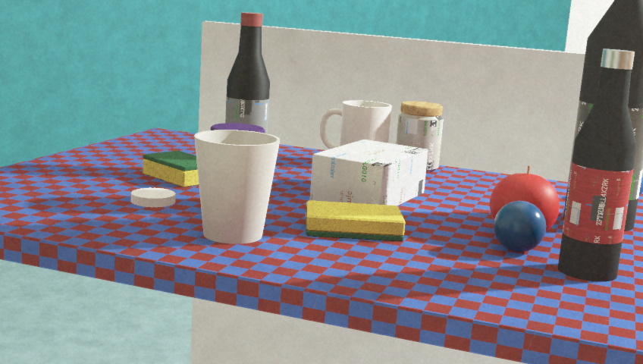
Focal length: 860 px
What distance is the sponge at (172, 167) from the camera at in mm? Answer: Close to 1151 millimetres.
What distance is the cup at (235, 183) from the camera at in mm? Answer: 887 millimetres or so.
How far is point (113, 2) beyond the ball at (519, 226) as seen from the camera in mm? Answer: Point (113, 2) sits 3091 millimetres further back.
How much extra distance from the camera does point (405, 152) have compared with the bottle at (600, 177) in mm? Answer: 309 millimetres, approximately.
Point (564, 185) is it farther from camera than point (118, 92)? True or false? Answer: false
